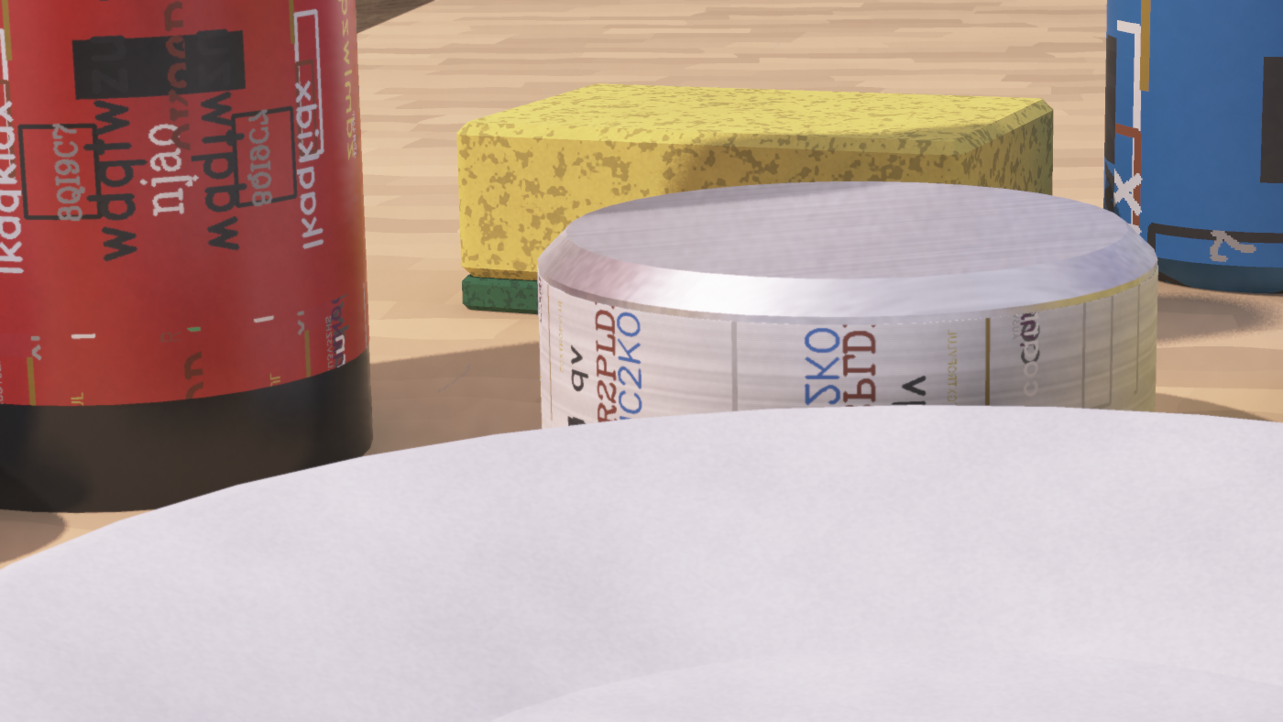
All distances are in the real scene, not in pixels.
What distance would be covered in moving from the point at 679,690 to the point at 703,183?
0.665 ft

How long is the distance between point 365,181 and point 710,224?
0.280 metres

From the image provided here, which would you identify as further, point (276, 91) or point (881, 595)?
point (276, 91)

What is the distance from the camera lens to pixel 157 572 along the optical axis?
29.0cm

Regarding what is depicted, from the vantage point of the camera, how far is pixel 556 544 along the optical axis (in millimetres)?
315

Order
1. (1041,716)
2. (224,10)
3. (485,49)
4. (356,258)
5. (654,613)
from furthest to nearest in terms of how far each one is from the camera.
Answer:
1. (485,49)
2. (356,258)
3. (224,10)
4. (654,613)
5. (1041,716)

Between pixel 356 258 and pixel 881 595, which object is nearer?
pixel 881 595

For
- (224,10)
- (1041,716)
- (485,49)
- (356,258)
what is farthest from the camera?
(485,49)

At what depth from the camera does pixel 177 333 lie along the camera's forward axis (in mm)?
377

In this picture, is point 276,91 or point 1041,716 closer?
point 1041,716

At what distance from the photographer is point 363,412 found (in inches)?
16.04

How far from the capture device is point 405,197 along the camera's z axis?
2.084 ft

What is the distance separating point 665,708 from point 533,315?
0.221 meters

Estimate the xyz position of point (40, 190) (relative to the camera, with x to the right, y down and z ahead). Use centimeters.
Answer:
(-7.9, -2.3, 37.1)

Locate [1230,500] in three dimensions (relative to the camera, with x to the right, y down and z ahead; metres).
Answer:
(0.067, 0.016, 0.319)

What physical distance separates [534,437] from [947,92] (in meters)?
0.483

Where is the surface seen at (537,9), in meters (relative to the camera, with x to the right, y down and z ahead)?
(-0.039, -0.133, 1.061)

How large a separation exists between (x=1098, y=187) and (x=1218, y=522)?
1.052ft

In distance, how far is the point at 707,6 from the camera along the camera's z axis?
1058 millimetres

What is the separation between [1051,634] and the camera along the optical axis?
1.001 ft

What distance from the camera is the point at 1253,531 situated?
314 millimetres

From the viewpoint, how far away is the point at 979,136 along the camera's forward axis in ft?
1.570
